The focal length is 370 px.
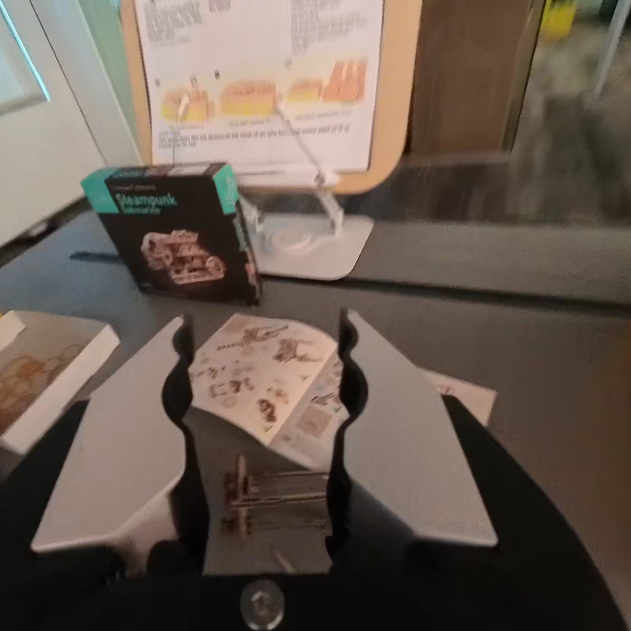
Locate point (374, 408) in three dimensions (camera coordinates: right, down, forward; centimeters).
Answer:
(1.3, 2.3, 8.9)

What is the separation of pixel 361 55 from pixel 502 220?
1.804 metres

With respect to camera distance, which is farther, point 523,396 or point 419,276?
point 419,276

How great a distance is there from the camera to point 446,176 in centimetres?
243.6

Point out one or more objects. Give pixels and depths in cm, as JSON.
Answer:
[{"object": "sub-assembly", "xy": [271, 502], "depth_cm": 28.1}, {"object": "booklet", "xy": [266, 378], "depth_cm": 36.3}]

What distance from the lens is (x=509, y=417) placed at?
12.93 inches

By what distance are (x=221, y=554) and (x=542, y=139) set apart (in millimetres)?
3124

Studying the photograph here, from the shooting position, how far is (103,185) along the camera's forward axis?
415 mm

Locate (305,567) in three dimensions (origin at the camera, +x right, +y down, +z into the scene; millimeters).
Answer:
(-8, 178, 248)

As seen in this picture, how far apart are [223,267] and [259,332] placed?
0.308ft

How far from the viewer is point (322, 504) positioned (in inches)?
11.06

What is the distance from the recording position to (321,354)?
394 millimetres

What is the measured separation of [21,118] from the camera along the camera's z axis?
257.5cm

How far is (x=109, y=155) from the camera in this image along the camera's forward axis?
3212 millimetres

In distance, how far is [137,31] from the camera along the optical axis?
44.4 centimetres

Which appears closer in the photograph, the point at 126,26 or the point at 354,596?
the point at 354,596

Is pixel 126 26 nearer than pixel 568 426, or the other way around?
pixel 568 426

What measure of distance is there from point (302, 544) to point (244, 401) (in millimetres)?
133
